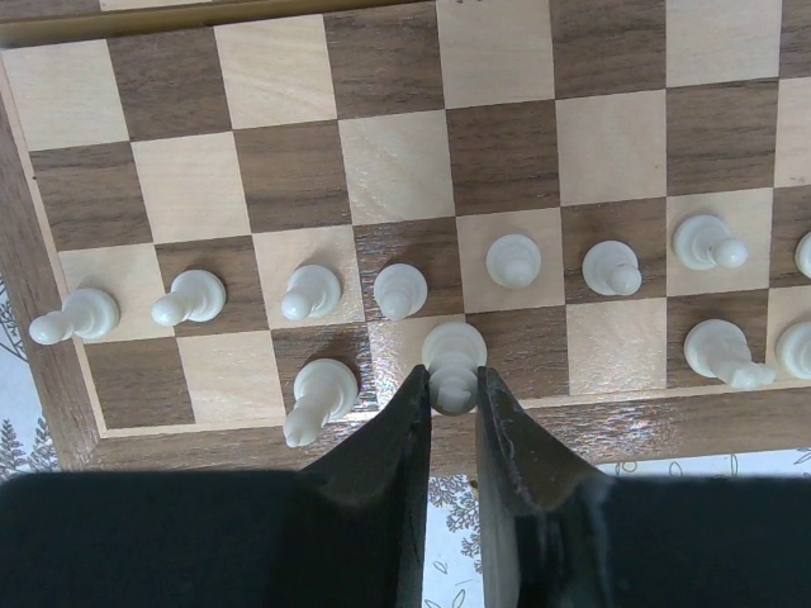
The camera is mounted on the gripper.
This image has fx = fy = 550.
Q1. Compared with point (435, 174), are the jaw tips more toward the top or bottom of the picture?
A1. The jaw tips are closer to the bottom edge than point (435, 174).

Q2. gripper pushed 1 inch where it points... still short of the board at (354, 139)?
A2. Yes

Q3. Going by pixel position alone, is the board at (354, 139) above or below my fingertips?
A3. In the photo, the board at (354, 139) is above the fingertips.

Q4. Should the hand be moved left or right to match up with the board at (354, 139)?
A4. Left, that's it.

